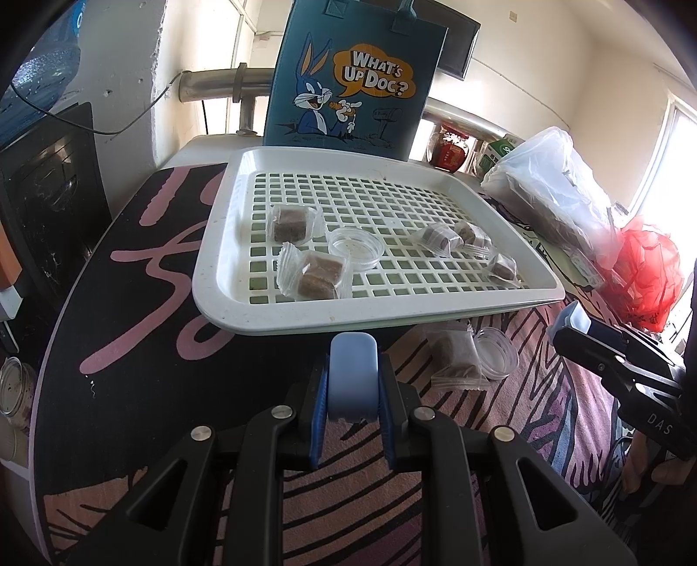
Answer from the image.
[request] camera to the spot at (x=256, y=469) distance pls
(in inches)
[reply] 2.1 in
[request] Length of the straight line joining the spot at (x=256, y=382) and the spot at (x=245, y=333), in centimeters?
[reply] 3.4 cm
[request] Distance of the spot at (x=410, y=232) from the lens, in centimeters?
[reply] 25.0 cm
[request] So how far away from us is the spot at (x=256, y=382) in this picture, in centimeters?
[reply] 12.9 cm
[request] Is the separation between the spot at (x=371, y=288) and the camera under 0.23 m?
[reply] Yes
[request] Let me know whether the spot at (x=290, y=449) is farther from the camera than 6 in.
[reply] No
